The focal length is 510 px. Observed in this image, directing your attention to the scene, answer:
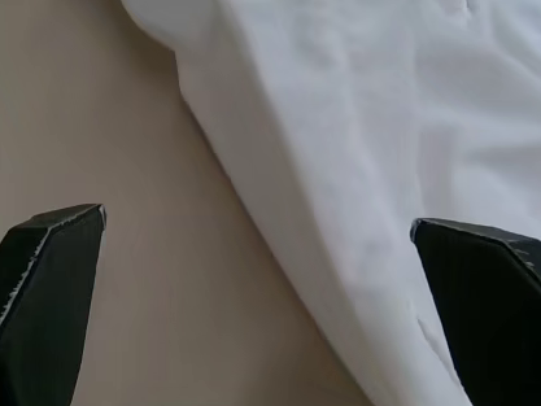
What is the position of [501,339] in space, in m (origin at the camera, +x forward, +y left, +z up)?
(0.075, -0.032, -0.019)

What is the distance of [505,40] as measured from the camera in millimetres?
279

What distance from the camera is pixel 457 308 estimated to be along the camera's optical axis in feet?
0.29

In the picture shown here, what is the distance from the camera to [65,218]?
0.08 meters

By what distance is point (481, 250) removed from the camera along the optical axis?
0.263ft

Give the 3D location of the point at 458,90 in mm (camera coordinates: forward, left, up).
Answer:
(233, -83, 50)

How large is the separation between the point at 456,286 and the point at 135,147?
4.95 inches

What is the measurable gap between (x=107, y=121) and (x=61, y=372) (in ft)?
0.40

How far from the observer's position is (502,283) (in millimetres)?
75

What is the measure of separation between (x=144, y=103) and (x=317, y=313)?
0.10 meters

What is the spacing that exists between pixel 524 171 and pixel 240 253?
13.2 cm

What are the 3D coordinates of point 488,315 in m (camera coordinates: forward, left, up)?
(0.078, -0.032, -0.017)

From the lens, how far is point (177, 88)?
0.634 ft

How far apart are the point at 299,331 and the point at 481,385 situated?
10.6 cm

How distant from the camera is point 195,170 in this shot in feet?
0.61

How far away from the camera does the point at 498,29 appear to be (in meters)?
0.28

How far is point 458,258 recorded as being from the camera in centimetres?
8.7
